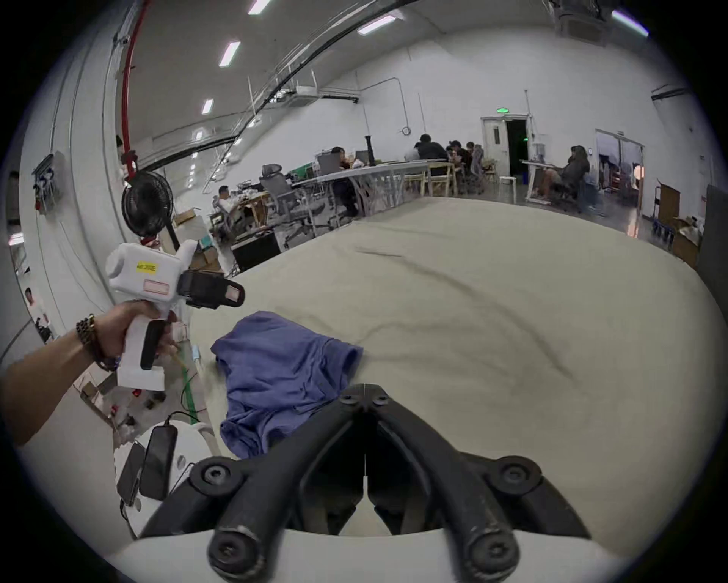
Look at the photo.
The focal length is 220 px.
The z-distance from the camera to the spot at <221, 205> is 2922 millimetres.
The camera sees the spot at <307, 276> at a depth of 580 millimetres.
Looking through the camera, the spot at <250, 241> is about 1510 millimetres away.
